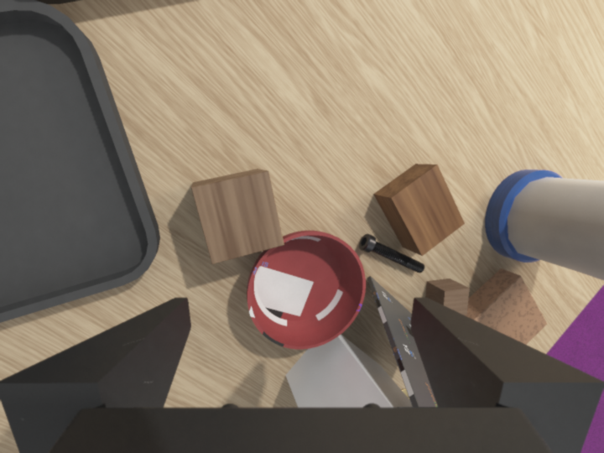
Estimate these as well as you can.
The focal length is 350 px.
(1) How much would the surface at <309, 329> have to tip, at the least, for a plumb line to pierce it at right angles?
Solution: About 66°.
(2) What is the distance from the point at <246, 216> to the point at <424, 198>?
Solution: About 14.5 centimetres.
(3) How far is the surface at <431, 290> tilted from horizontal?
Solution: About 90°.
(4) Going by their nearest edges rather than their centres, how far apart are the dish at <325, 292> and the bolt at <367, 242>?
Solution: About 1.6 centimetres.
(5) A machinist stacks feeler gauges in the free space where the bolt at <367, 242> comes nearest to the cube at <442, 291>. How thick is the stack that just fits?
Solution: About 1.9 centimetres.
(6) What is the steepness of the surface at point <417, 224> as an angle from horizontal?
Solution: About 0°.
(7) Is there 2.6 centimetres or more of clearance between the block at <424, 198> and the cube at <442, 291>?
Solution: Yes.
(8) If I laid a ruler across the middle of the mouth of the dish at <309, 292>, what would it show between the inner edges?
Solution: About 8.8 centimetres.
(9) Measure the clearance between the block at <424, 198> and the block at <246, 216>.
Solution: About 9.3 centimetres.
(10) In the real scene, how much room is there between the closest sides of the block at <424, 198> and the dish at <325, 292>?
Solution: About 4.7 centimetres.
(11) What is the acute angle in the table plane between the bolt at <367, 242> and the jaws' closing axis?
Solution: About 27°.
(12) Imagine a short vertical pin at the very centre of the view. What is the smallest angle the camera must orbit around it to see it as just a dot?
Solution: About 20°.
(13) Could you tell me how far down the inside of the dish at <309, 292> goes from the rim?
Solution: About 2.6 centimetres.
